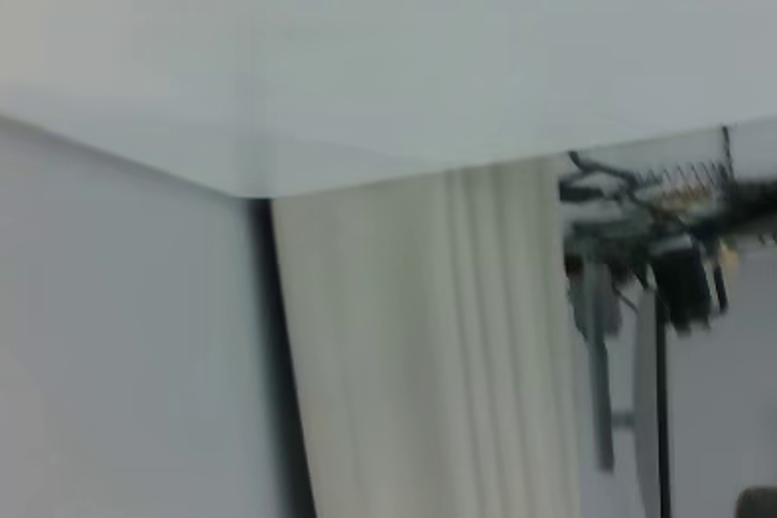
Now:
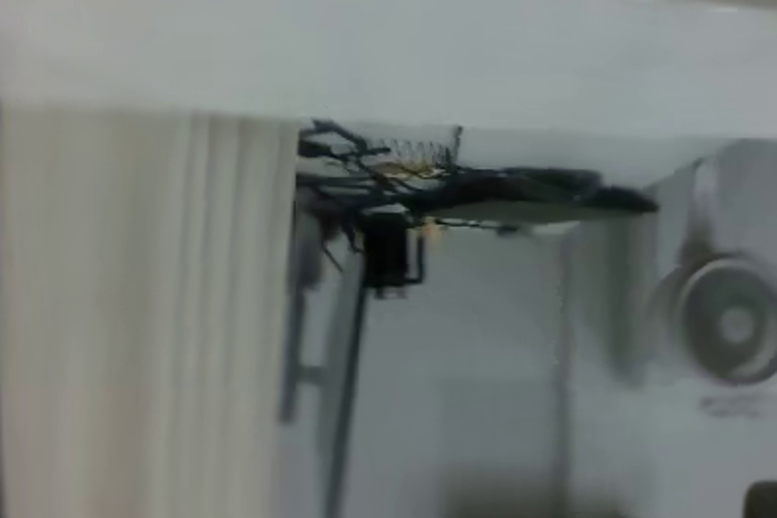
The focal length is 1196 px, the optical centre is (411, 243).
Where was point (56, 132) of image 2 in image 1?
[323, 213]
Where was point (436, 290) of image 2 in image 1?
[746, 316]
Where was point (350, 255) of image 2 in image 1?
[643, 295]
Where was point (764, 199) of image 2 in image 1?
out of view
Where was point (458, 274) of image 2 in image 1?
[764, 297]
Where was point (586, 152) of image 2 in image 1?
out of view
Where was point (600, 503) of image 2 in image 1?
out of view
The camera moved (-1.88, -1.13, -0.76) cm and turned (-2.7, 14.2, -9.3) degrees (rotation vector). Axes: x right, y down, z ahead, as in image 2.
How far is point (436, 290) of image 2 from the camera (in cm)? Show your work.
In image 1: (746, 316)
Lens distortion: small
With the camera's turn undone = (746, 316) rotated by (2.7, -14.2, 9.3) degrees = (431, 286)
Parallax in x = 431 - 436 = -5 px, too small to triangulate
Estimated depth ≈ 223.4 cm
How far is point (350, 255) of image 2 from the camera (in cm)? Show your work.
In image 1: (643, 295)
Lens distortion: small
With the camera's turn undone = (643, 295) rotated by (2.7, -14.2, 9.3) degrees = (338, 250)
Parallax in x = 338 - 350 = -12 px
Pixels from centre = 338 - 411 = -73 px
Depth = (focal length · move right - pixels from centre · move ahead) / parallax = (1196 · (-1.88) - (-73) · (-0.76)) / (-12) = (-2248.48 - 55.48) / (-12) = -2303.96 / (-12) = 192.0 cm
